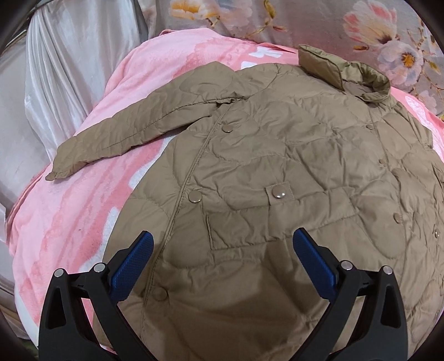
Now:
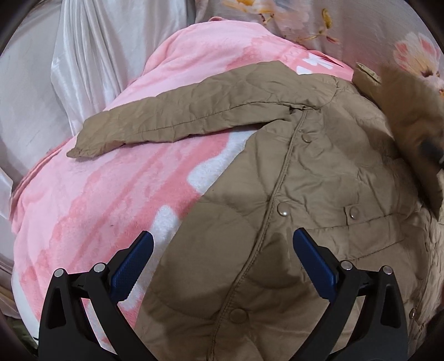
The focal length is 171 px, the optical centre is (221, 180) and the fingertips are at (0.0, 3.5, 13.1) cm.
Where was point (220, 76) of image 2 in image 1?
[162, 88]
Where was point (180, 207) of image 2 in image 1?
[122, 206]
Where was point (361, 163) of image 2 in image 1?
[293, 141]
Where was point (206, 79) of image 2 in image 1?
[151, 93]
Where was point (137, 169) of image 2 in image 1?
[95, 182]
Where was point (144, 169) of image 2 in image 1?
[101, 181]
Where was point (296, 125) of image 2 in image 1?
[217, 119]
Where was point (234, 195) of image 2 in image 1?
[152, 190]
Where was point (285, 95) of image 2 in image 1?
[211, 93]
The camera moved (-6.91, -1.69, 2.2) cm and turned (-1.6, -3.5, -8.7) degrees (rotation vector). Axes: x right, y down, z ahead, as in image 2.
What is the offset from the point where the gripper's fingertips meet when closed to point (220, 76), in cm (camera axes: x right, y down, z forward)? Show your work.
Same point in image 1: (162, 88)
Lens distortion: too large to triangulate
Depth by eye ≈ 26.4 cm
Right of the camera ≈ -0.2 cm
Down from the camera ≈ -18.5 cm
From the fingertips = (right, down, depth) - fingertips = (-0.2, -18.5, 26.4) - (0.0, 3.5, 13.1) = (-0.2, -22.0, 13.3) cm
Would the fingertips close on that exact spot? no
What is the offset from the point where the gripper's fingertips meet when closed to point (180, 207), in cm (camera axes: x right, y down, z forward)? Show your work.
Same point in image 1: (122, 206)
Lens distortion: too large to triangulate
Depth by eye ≈ 16.9 cm
Right of the camera ≈ -4.2 cm
Down from the camera ≈ 2.7 cm
From the fingertips = (right, down, depth) - fingertips = (-4.2, 2.7, 16.9) - (0.0, 3.5, 13.1) = (-4.2, -0.8, 3.8) cm
Would the fingertips close on that exact spot? no
